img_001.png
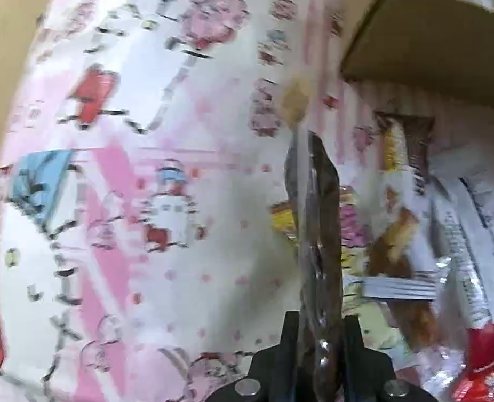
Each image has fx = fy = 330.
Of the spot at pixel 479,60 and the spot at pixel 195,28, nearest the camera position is the spot at pixel 479,60.
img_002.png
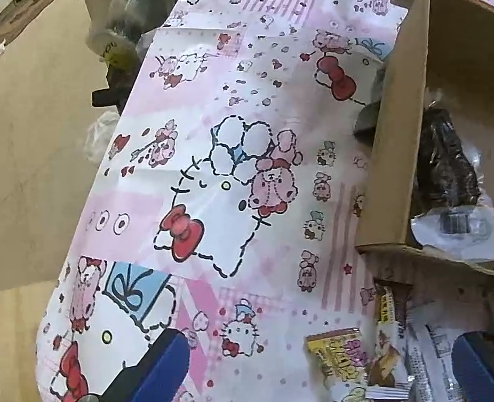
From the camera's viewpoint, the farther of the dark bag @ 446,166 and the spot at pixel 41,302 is the spot at pixel 41,302.
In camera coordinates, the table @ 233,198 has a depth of 25.0 centimetres.
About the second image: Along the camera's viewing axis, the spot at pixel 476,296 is 20.9 centimetres out.
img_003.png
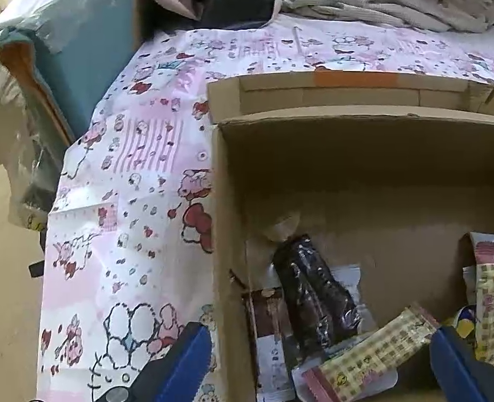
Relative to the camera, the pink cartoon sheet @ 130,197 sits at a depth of 37.1 centimetres.
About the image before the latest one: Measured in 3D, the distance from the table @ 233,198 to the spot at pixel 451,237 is 16.5 centimetres.
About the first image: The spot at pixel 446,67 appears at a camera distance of 10.7 centimetres.
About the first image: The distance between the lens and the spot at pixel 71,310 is 13.5 centimetres.
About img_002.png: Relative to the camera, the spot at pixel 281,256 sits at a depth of 22.6 centimetres.
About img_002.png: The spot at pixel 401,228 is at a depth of 13.9 centimetres.
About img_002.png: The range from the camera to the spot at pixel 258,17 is 35.6 centimetres.
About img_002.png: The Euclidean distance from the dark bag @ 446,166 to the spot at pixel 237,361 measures 20.9 centimetres.
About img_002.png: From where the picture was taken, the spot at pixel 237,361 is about 19.7 centimetres away.
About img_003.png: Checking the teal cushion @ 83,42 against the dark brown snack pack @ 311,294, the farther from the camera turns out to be the teal cushion.
